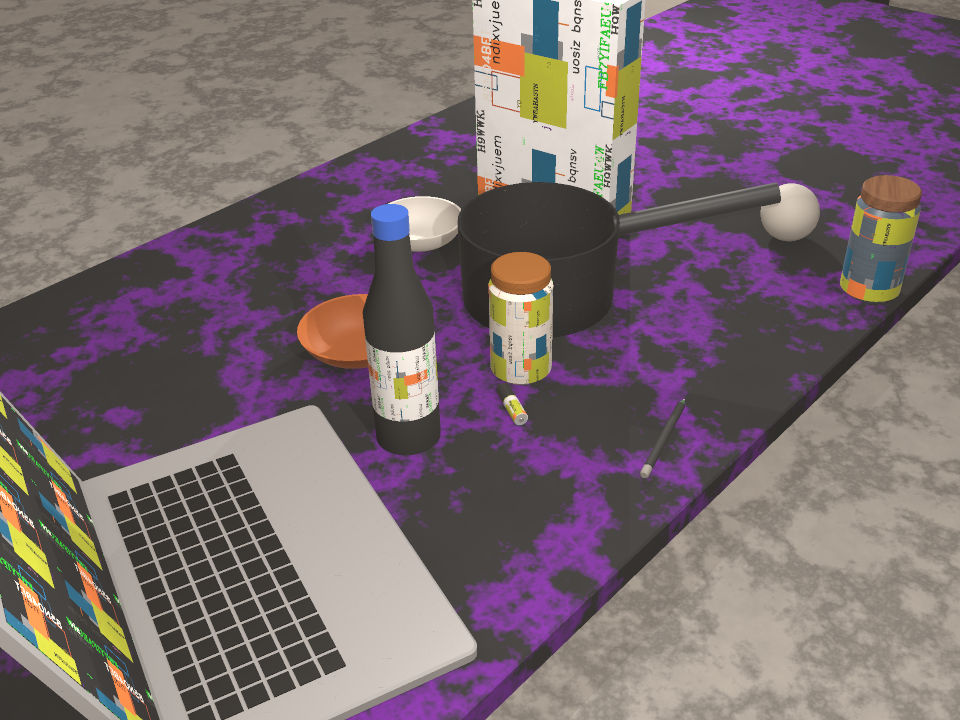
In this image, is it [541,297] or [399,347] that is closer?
[399,347]

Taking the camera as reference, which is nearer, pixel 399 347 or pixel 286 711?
pixel 286 711

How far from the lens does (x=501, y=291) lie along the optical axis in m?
0.97

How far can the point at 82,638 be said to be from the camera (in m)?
0.66

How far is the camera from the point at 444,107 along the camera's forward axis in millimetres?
3339

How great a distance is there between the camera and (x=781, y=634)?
1645mm

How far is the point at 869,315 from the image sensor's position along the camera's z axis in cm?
111.3

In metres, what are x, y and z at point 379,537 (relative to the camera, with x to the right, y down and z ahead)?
(-0.082, 0.144, 0.854)

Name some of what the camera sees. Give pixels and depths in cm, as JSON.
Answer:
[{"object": "laptop", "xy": [216, 580], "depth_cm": 82.0}, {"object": "jar", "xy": [521, 318], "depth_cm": 97.8}]

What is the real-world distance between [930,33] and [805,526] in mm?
868

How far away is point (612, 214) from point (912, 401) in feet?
4.06

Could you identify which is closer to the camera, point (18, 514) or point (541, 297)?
point (18, 514)

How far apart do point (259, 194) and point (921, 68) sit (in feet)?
3.46

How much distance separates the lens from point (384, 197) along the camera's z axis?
4.448ft

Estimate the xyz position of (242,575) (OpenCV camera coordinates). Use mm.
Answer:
(-186, 169, 823)

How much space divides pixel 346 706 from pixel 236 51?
3.44 metres

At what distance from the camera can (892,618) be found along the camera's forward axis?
166.5 centimetres

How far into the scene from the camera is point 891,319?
3.703 feet
